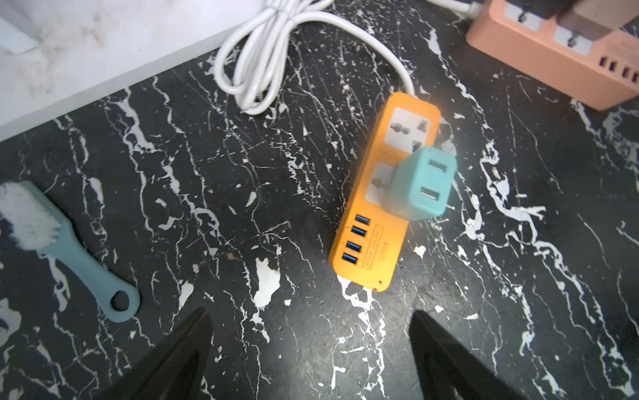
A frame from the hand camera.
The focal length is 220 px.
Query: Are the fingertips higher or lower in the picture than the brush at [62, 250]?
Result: Lower
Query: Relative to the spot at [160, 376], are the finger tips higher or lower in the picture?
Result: Higher
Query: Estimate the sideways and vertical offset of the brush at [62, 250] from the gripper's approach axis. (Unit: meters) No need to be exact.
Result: Left by 0.22 m, down by 0.04 m
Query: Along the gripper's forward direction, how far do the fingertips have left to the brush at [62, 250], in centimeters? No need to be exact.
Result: 10 cm
